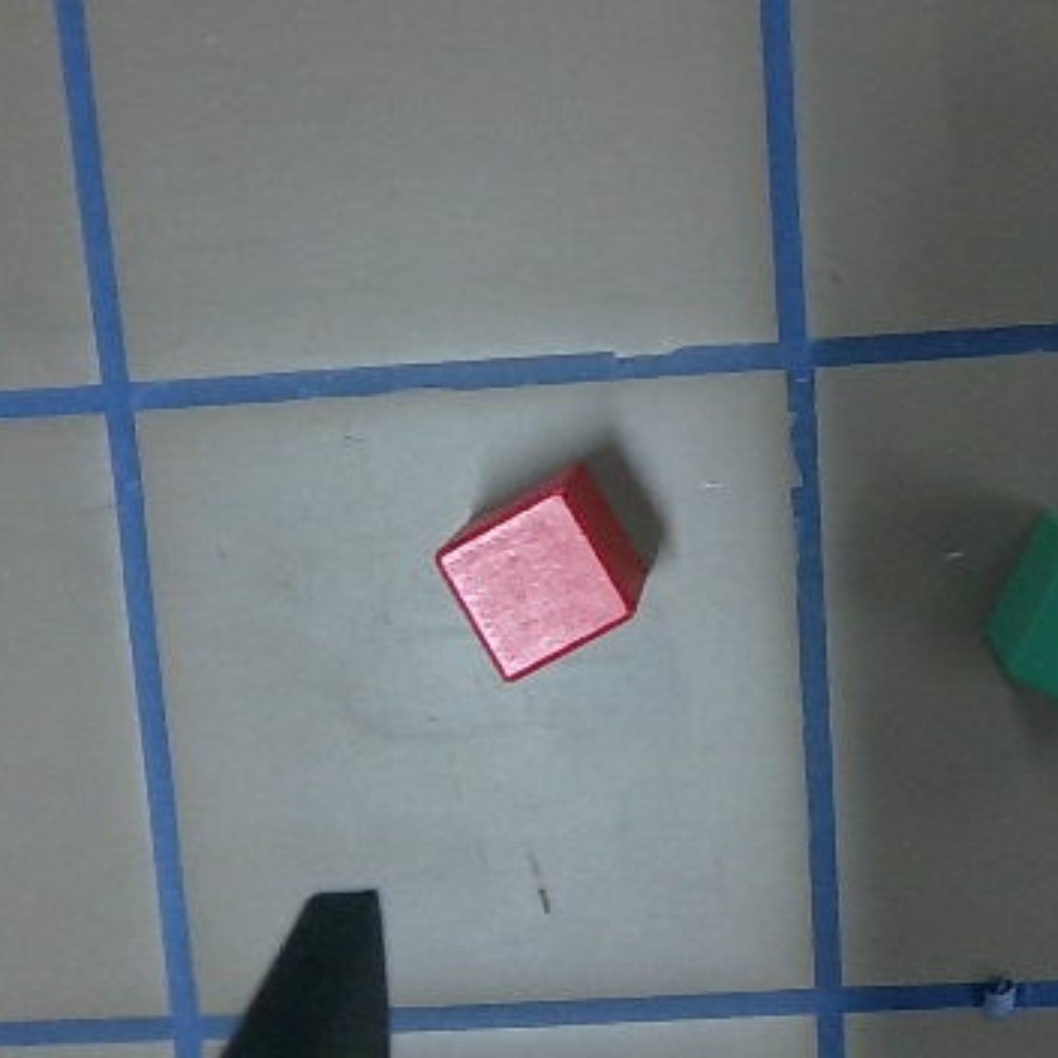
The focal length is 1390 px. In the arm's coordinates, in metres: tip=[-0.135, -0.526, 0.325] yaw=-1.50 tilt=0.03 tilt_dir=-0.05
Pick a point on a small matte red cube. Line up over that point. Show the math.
Small matte red cube: pixel (545, 572)
Where the gripper would land: (730, 505)
Error right in the picture ≈ -0.059 m
Error up in the picture ≈ -0.012 m
Picture right, in the arm's axes = (cos(yaw), sin(yaw)) = (cos(-1.50), sin(-1.50)) = (0.071, -0.997)
Picture up, in the arm's axes = (-sin(yaw), cos(yaw)) = (0.997, 0.071)
Move = error right · picture right + error up · picture up = -0.059 · (0.071, -0.997) + (-0.012) · (0.997, 0.071) = (-0.016, 0.058) m
Goal = tip + move = (-0.135, -0.526) + (-0.016, 0.058) = (-0.151, -0.468) m
Distance to move = √((-0.016)² + 0.058²) = 0.060 m
Already lined up (within 0.02 m)? 0.060 ≥ 0.02, so no
